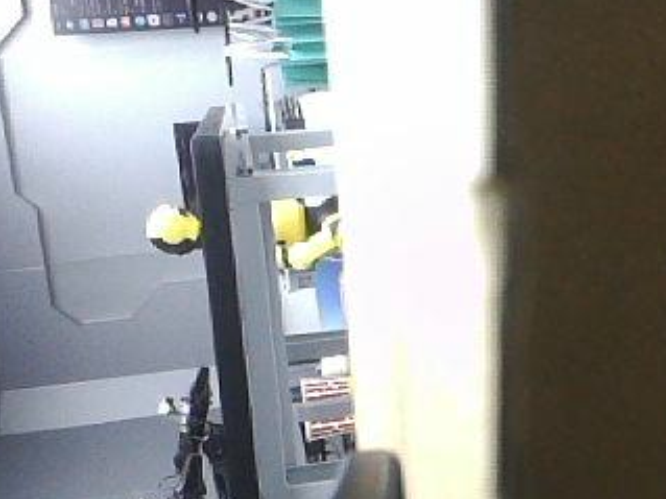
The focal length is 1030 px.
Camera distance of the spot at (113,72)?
459 cm
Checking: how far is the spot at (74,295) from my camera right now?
486 cm
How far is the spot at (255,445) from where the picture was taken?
196 cm
